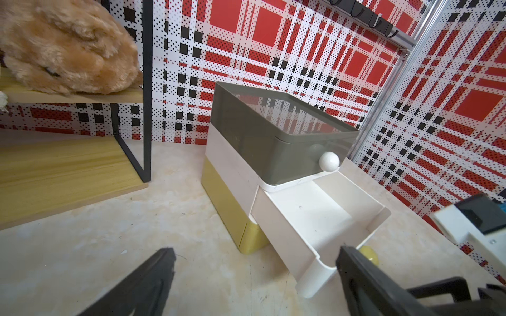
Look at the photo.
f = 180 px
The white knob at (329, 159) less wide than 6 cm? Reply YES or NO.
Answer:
YES
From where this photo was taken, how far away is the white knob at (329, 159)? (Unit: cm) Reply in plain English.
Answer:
That's 25.7 cm.
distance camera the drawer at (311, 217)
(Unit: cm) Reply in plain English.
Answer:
Depth: 30.3 cm.
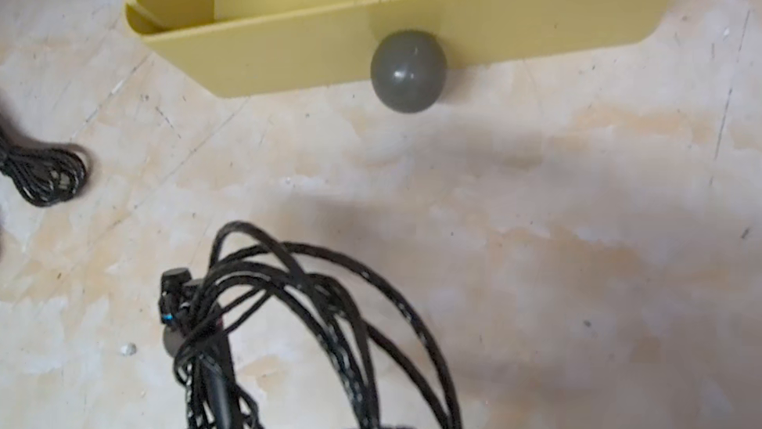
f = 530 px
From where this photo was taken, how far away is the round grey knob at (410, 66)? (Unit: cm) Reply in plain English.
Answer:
That's 18.5 cm.
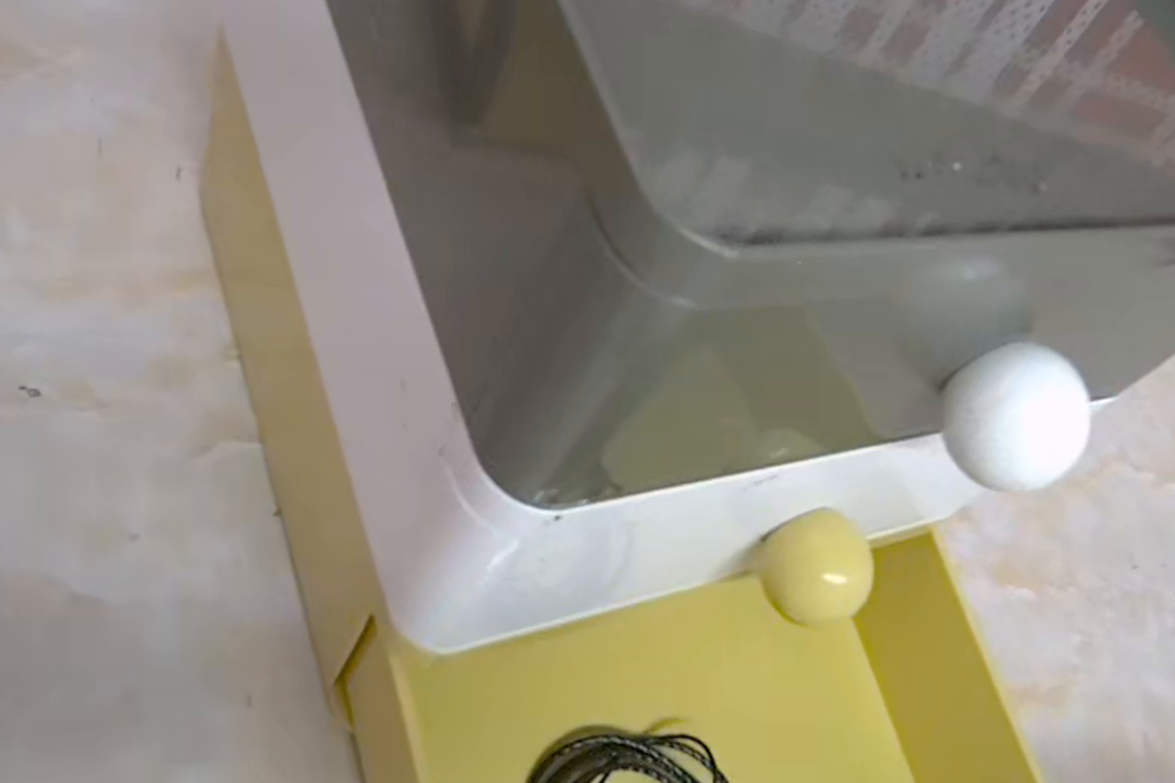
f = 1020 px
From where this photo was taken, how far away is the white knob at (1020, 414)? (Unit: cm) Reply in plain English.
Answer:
That's 19.1 cm.
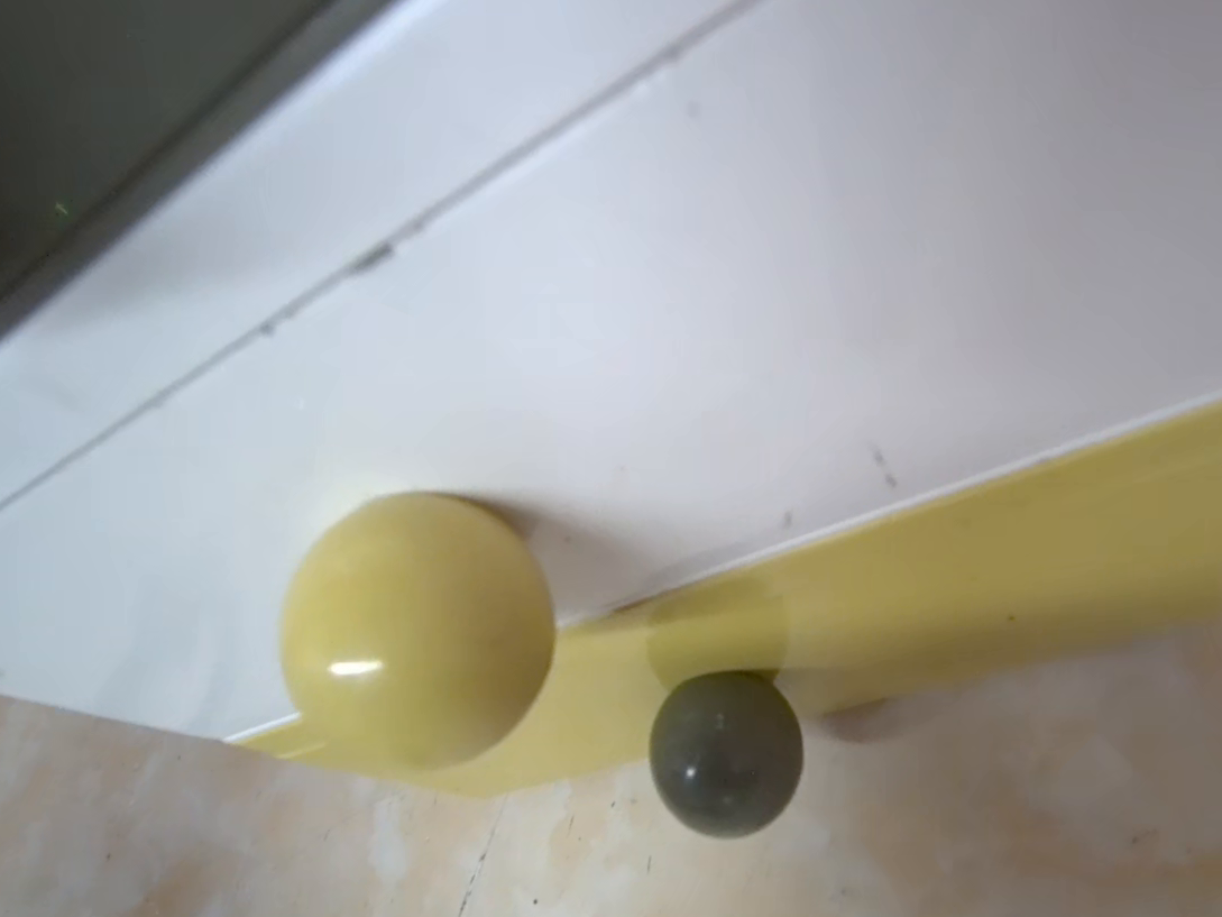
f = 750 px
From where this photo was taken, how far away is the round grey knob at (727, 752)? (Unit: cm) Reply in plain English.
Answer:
That's 12.9 cm.
